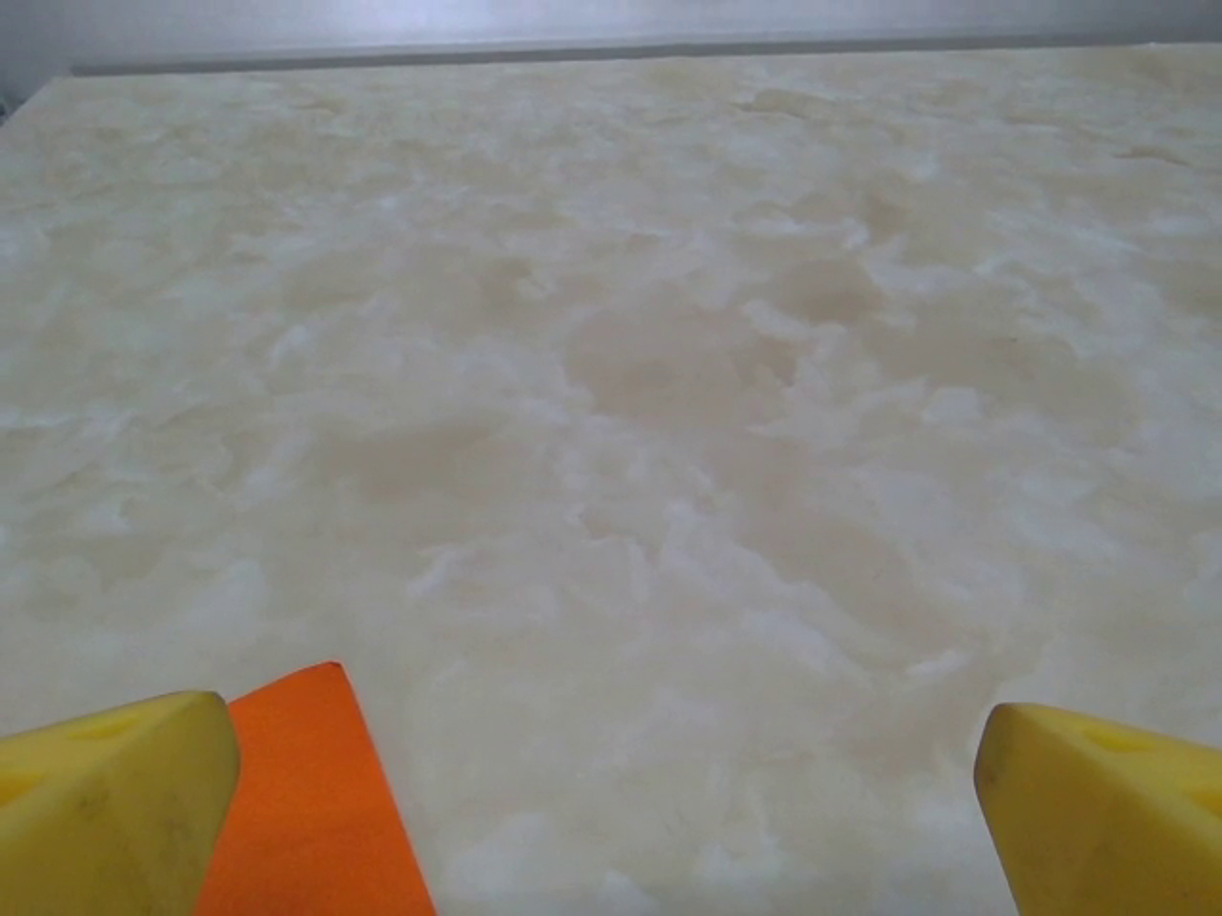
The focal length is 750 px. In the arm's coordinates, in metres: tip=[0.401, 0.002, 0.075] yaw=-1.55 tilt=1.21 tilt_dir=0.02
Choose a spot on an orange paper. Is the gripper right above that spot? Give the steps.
Orange paper: pixel (306, 811)
Where the gripper would land: (598, 877)
Offset right in the image ≈ -0.058 m
Offset up in the image ≈ 0.011 m
Image right, in the arm's axes = (cos(yaw), sin(yaw)) = (cos(-1.55), sin(-1.55)) = (0.021, -1.000)
Image up, in the arm's axes = (-sin(yaw), cos(yaw)) = (1.000, 0.021)
Move = offset right * image right + offset up * image up = -0.058 * (0.021, -1.000) + 0.011 * (1.000, 0.021) = (0.010, 0.058) m
New position = tip + move = (0.401, 0.002) + (0.010, 0.058) = (0.411, 0.060) m
Length of the move = sqrt(0.010^2 + 0.058^2) = 0.059 m
Lined up (within 0.02 m)? 0.059 >= 0.02, so no
